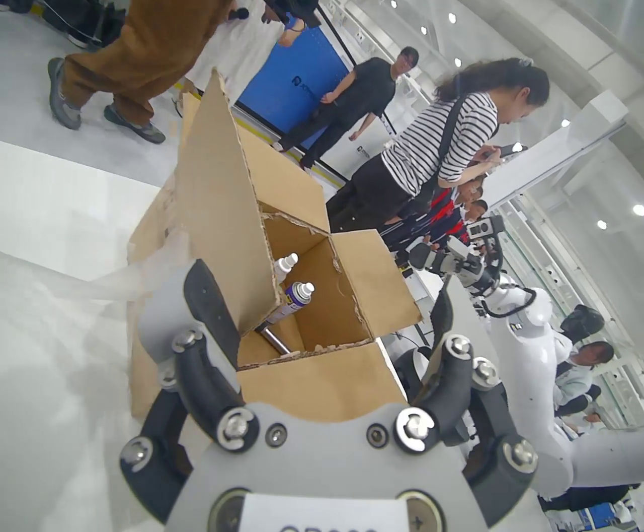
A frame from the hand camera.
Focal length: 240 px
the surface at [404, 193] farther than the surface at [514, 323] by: 647 mm
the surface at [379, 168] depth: 1098 mm
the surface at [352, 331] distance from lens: 443 mm
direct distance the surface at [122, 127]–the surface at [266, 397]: 1714 mm
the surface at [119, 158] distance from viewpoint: 1127 mm
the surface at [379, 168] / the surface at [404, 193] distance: 167 mm
